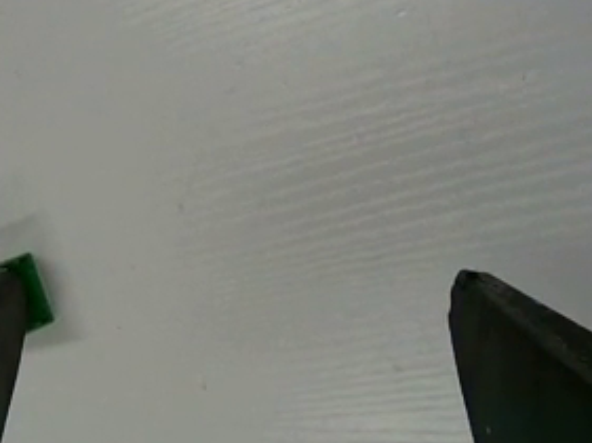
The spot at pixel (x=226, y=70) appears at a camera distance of 27.3cm.
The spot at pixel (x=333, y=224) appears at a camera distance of 26.8cm.
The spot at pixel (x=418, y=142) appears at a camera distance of 24.7cm.
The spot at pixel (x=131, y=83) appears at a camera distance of 29.3cm.
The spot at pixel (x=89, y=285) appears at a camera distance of 33.0cm.
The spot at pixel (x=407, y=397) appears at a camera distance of 27.1cm.
